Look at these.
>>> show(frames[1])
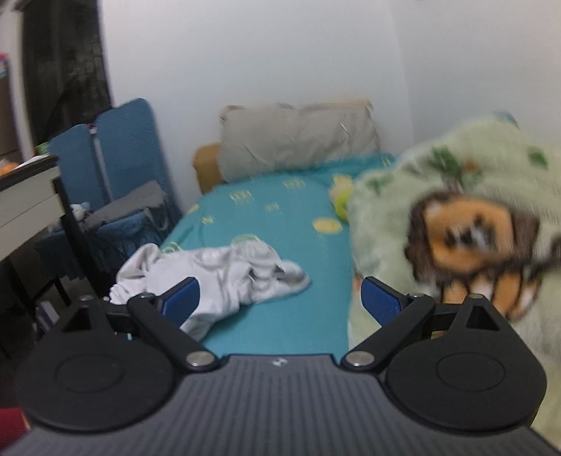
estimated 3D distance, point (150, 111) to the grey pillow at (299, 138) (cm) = 78.2
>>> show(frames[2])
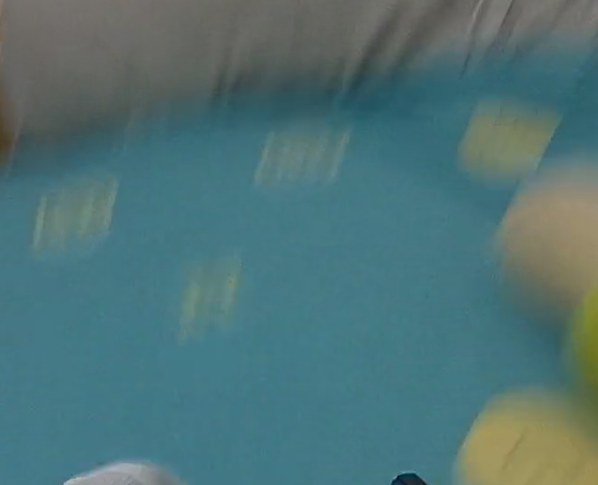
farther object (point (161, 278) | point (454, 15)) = point (454, 15)
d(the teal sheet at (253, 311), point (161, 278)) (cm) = 8.0
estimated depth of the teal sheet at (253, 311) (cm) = 36.7
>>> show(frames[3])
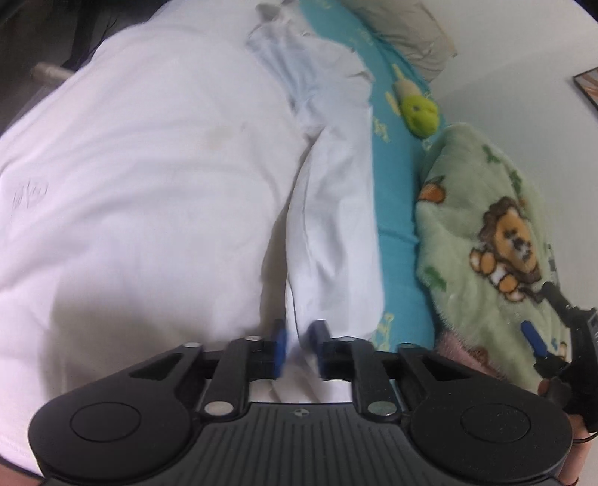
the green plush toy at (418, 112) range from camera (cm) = 56.9
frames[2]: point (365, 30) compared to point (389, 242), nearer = point (389, 242)
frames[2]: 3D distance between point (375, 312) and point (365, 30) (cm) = 37.8
